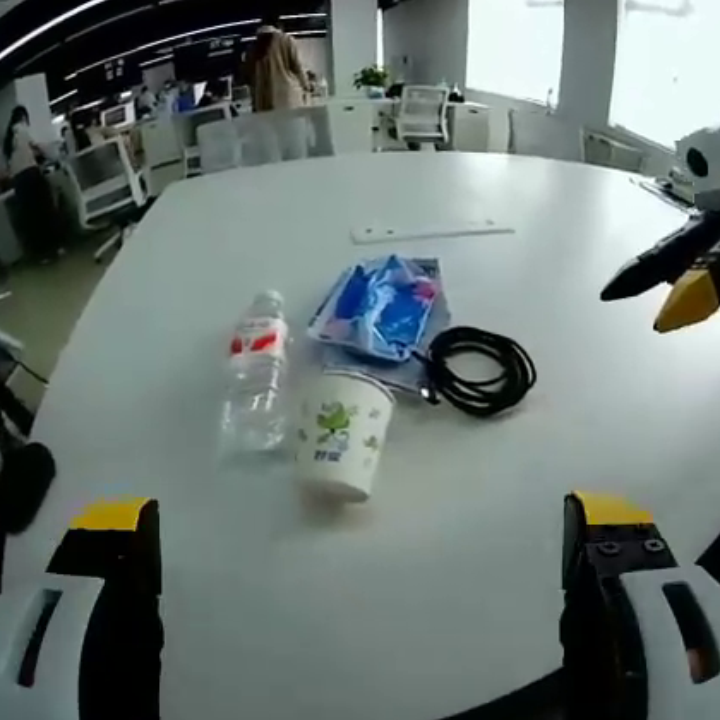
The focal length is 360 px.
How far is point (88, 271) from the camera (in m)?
2.11
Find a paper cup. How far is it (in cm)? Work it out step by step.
Pixel: (345, 414)
Opposite edges: (298, 422), (383, 445)
Apparent size = sqrt((383 - 298)**2 + (445 - 422)**2) = 88 px
Real size ~ 6.0 cm
Depth = focal length * real size / apparent size = 360 * 6.0 / 88 = 24.5 cm
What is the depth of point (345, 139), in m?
2.87
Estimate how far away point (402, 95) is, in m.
2.68
